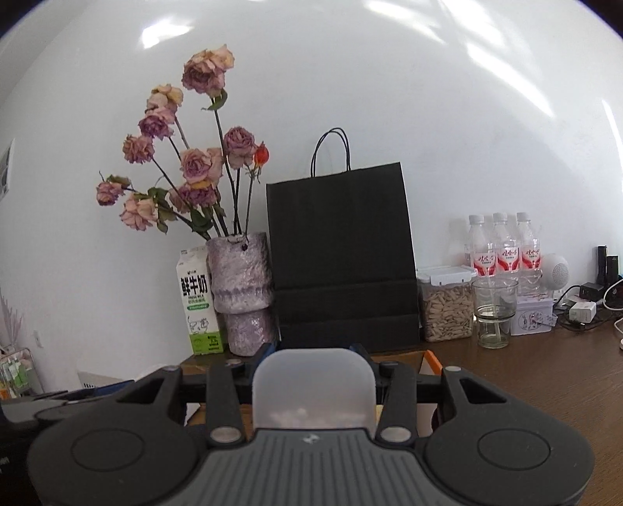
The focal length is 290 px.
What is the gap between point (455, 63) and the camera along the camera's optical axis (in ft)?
1.60

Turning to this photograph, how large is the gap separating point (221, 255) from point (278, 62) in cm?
50.3

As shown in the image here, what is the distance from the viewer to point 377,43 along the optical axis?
1.683 ft

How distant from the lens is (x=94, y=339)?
2.712ft

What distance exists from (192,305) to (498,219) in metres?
0.69

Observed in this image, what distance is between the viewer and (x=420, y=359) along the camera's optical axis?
31.1cm

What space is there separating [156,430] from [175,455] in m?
0.01

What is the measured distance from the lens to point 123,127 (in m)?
0.67

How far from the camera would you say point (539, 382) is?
285mm

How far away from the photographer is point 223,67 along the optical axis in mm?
332

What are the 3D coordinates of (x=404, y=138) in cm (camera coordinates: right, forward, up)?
(20.0, 54.9, 30.9)

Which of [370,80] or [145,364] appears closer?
[370,80]

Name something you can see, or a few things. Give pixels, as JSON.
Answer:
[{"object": "glass", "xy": [495, 311]}, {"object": "frosted white plastic jar", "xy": [314, 385]}]

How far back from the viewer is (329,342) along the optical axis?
1.737 feet

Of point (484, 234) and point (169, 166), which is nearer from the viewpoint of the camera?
point (484, 234)

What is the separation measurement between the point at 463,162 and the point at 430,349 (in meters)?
0.40

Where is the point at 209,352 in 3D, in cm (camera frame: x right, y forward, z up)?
(-22.9, 60.7, -15.8)
